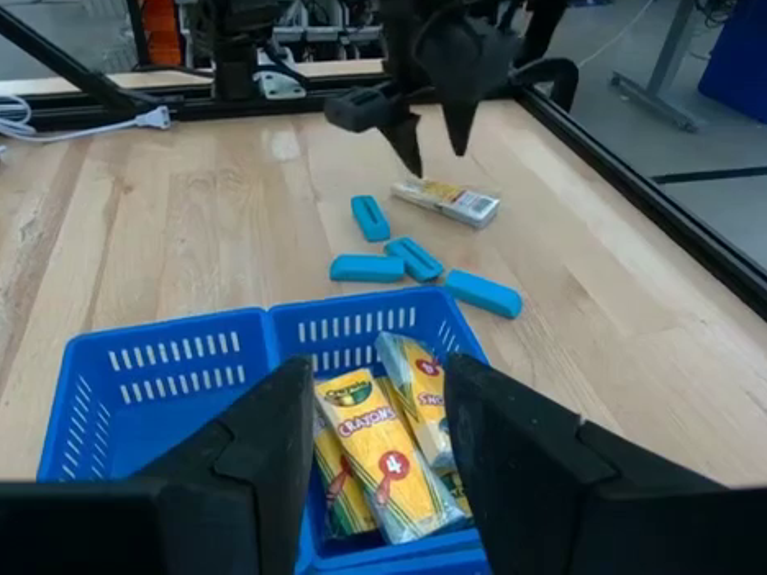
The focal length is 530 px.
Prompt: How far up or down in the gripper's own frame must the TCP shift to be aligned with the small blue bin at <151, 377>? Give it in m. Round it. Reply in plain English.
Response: For the arm to point straight at the small blue bin at <151, 377>, its up/down shift in the end effector's frame is 0.11 m down.

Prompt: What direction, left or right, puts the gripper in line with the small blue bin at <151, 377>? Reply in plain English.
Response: Compared with the jaws, the small blue bin at <151, 377> is off to the left.

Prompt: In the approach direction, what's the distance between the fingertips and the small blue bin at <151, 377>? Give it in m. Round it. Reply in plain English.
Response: Measured along the approach axis, the fingertips are short of the small blue bin at <151, 377> by 0.19 m.

